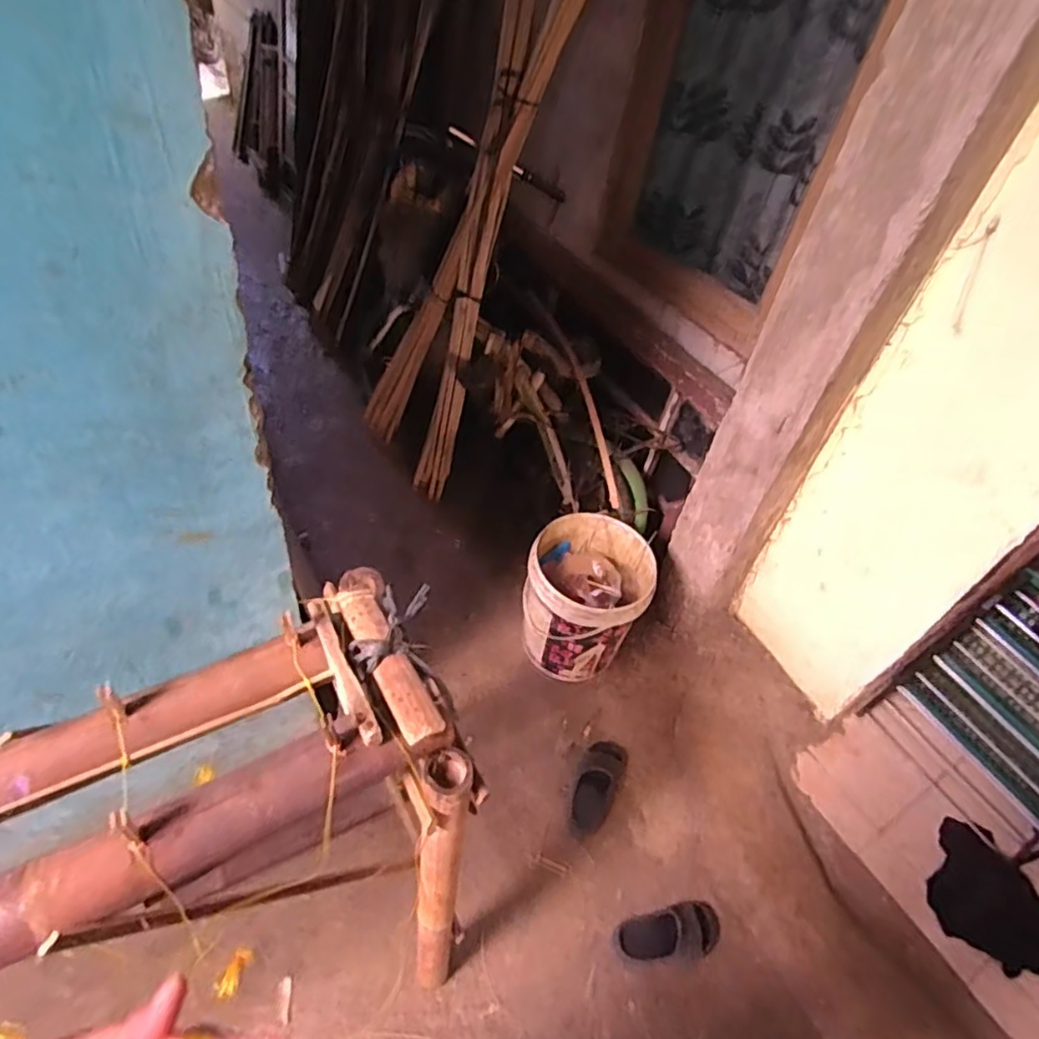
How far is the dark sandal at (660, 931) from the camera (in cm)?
134.8
